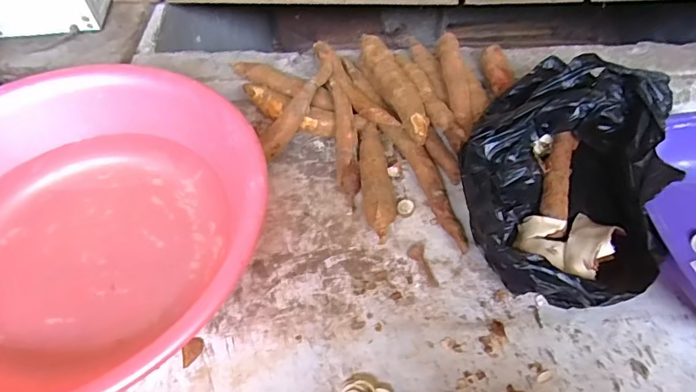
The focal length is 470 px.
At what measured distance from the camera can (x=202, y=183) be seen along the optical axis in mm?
595

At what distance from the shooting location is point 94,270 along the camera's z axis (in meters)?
0.532

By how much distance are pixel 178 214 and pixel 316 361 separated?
245mm

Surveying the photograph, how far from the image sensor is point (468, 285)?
52.4 cm

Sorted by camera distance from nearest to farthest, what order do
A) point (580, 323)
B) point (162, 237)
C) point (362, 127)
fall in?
point (580, 323), point (162, 237), point (362, 127)

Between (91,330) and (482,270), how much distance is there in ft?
1.379

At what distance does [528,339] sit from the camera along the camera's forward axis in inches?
18.97

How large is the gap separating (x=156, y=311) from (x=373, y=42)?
1.461ft

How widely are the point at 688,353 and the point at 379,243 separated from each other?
1.089 ft

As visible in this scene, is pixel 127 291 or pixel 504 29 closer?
pixel 127 291

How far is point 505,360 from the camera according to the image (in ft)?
1.538

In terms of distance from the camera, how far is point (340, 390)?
456 millimetres

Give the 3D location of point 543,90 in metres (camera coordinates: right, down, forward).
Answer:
(0.229, -0.123, 0.554)

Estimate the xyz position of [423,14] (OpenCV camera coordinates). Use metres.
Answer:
(0.244, -0.583, 1.533)

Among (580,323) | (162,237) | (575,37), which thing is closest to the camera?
(580,323)

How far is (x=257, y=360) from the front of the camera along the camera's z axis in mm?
481

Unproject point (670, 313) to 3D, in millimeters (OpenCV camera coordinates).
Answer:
(336, 122, 486)

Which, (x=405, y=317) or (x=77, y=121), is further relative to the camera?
(x=77, y=121)

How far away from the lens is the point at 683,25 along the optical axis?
3.942ft

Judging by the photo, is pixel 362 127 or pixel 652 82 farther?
pixel 362 127

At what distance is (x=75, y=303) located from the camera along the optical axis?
1.670 ft

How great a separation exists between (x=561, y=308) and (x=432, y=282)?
137 millimetres

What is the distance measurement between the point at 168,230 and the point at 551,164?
472 millimetres
